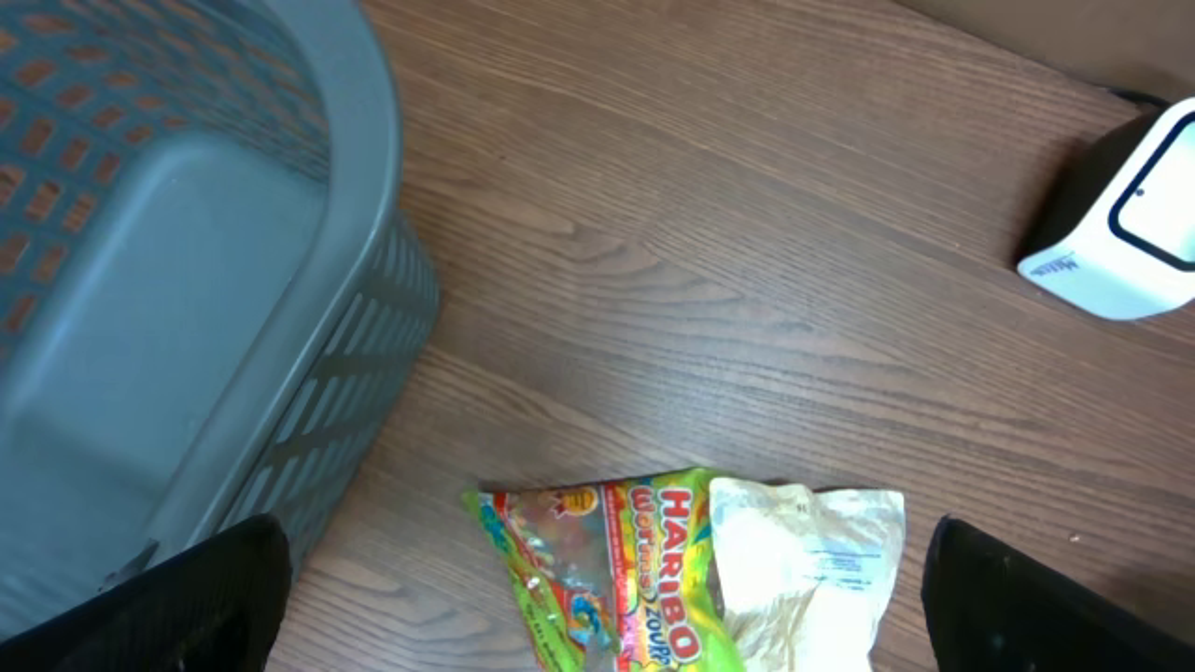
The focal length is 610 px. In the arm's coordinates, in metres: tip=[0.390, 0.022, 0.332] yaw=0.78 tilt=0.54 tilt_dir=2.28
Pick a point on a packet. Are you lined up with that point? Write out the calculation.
Packet: at (604, 544)
Going straight down, the gripper lands at: (579, 423)
Offset right in the image ≈ 0.017 m
Offset up in the image ≈ -0.074 m
Image right, in the arm's axes = (cos(yaw), sin(yaw)) = (cos(0.78), sin(0.78)) = (0.711, 0.703)
Image up, in the arm's axes = (-sin(yaw), cos(yaw)) = (-0.703, 0.711)
Move = offset right × image right + offset up × image up = 0.017 × (0.711, 0.703) + (-0.074) × (-0.703, 0.711) = (0.064, -0.041) m
New position = tip + move = (0.390, 0.022) + (0.064, -0.041) = (0.454, -0.019) m
Distance to move = √(0.064² + (-0.041)²) = 0.076 m
Lined up (within 0.02 m)? 0.076 ≥ 0.02, so no
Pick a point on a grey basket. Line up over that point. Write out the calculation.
Grey basket: at (221, 295)
Going straight down, the gripper lands at: (579, 423)
Offset right in the image ≈ -0.259 m
Offset up in the image ≈ 0.088 m
Image right, in the arm's axes = (cos(yaw), sin(yaw)) = (cos(0.78), sin(0.78)) = (0.711, 0.703)
Image up, in the arm's axes = (-sin(yaw), cos(yaw)) = (-0.703, 0.711)
Move = offset right × image right + offset up × image up = -0.259 × (0.711, 0.703) + 0.088 × (-0.703, 0.711) = (-0.246, -0.120) m
New position = tip + move = (0.390, 0.022) + (-0.246, -0.120) = (0.144, -0.098) m
Distance to move = √((-0.246)² + (-0.120)²) = 0.274 m
Lined up to begin with (within 0.02 m)? 0.274 ≥ 0.02, so no
